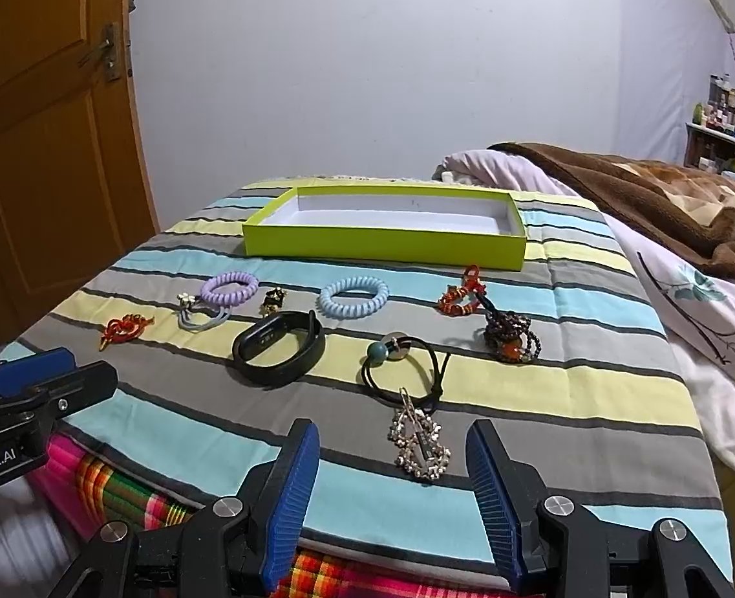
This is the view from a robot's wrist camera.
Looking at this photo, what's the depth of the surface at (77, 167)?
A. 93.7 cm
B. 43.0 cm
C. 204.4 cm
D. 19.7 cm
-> A
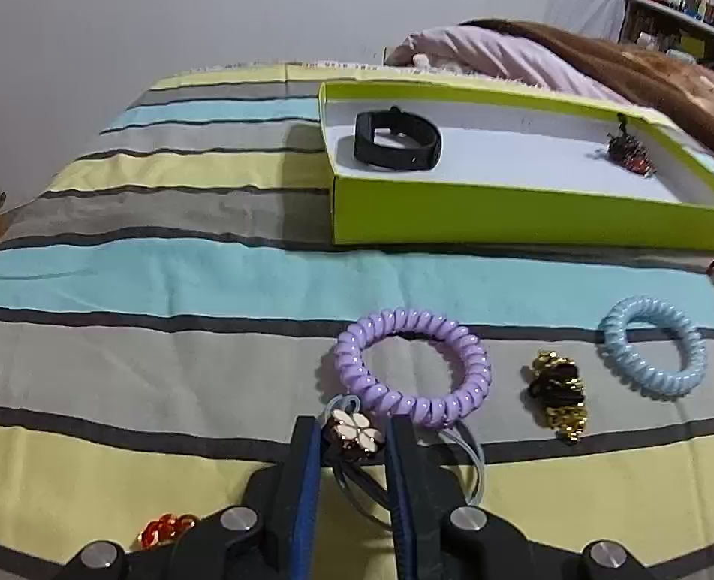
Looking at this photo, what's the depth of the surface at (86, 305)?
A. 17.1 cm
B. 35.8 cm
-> A
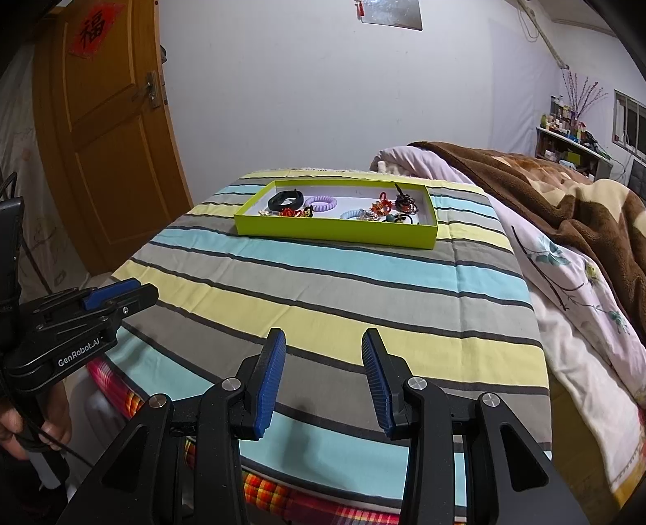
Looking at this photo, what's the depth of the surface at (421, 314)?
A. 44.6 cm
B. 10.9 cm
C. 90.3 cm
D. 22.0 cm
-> D
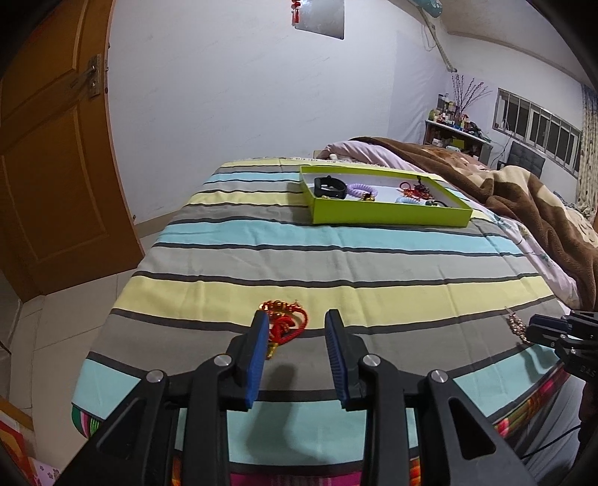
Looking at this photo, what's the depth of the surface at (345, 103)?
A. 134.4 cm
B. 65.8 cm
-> A
